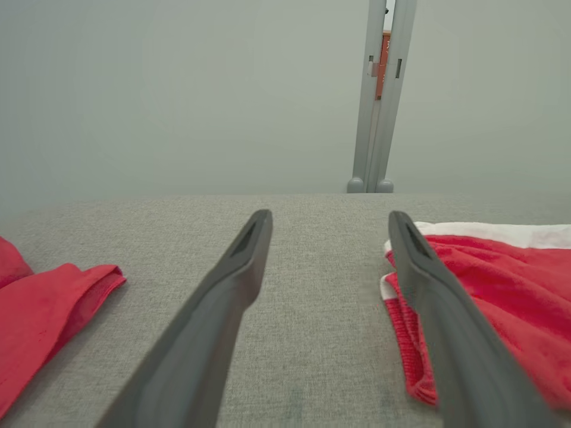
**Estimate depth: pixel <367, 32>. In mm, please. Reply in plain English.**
Pixel <367, 32> appears at a camera distance of 506 mm.

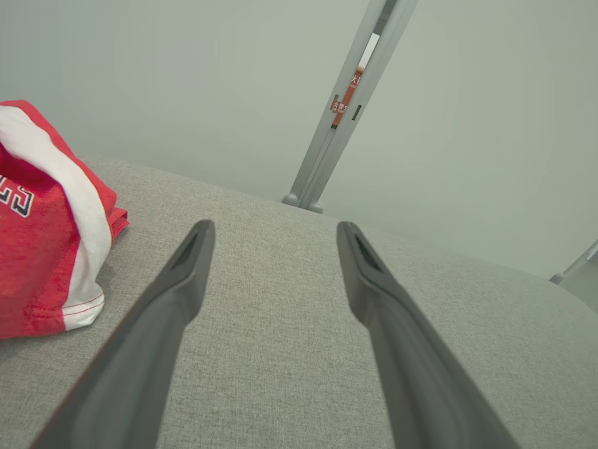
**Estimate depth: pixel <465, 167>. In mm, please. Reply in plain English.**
Pixel <465, 167> appears at a camera distance of 794 mm.

